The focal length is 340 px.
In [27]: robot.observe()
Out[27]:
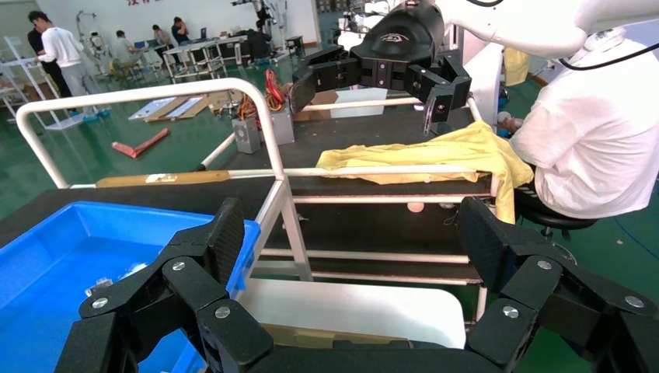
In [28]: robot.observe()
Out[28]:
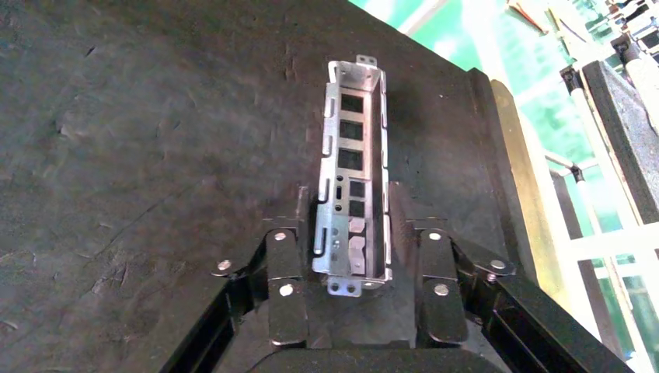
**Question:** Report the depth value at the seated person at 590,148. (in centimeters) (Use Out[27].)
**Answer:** 103.6 centimetres

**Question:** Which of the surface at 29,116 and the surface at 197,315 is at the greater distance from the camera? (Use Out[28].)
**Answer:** the surface at 29,116

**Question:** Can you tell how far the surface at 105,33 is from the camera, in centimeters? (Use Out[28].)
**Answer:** 14.5 centimetres

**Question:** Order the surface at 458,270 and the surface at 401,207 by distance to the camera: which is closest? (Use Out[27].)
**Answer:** the surface at 458,270

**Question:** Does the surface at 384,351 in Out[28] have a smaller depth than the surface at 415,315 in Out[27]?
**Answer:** yes

